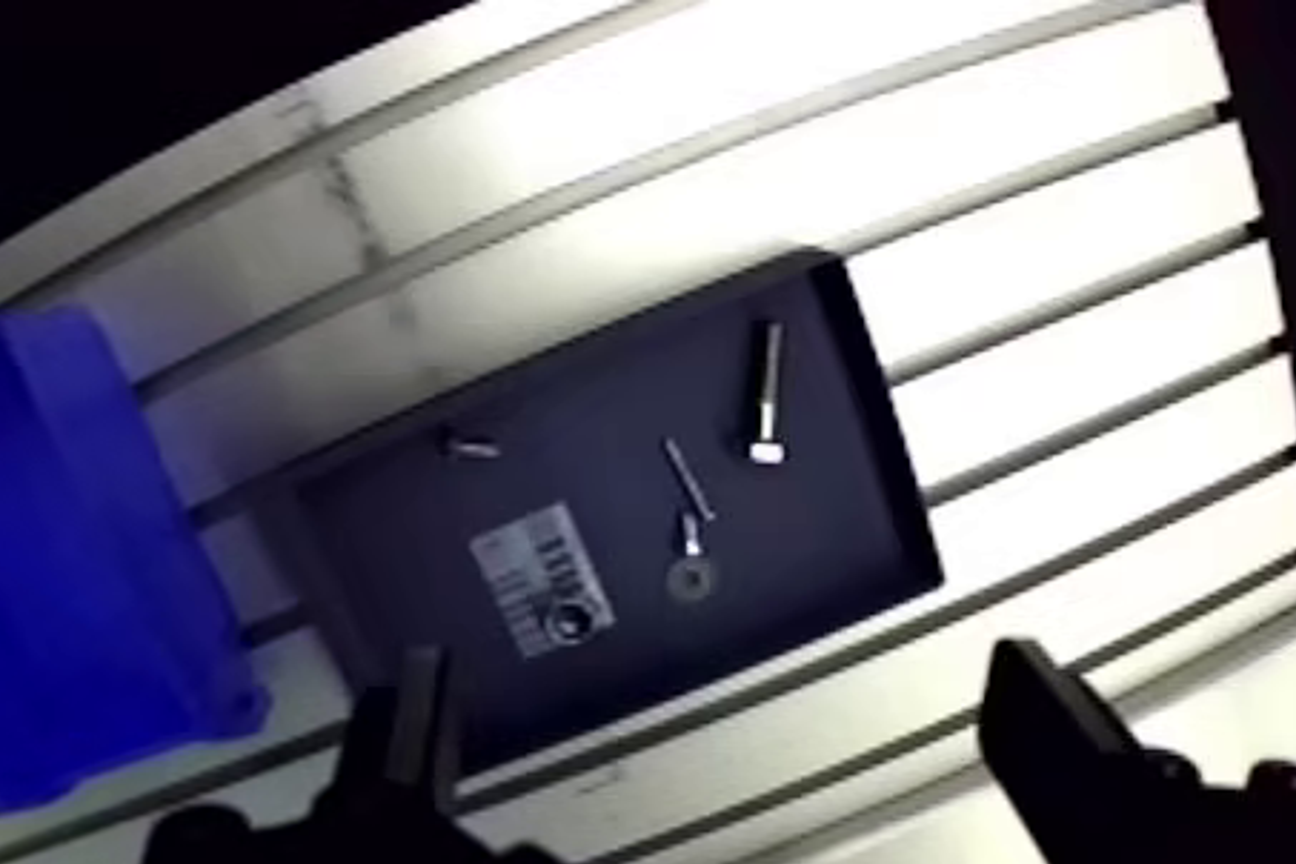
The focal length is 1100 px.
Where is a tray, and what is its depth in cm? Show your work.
Position in the image: (868, 493)
Edges: (332, 640), (890, 409)
Apparent size = √((890 - 332)² + (640 - 409)²) = 604 px
Real size ≈ 20.8 cm
Depth = focal length × real size / apparent size = 1100 × 20.8 / 604 = 37.9 cm
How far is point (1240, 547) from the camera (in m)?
0.402
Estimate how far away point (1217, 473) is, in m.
0.391
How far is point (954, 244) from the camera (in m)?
0.360
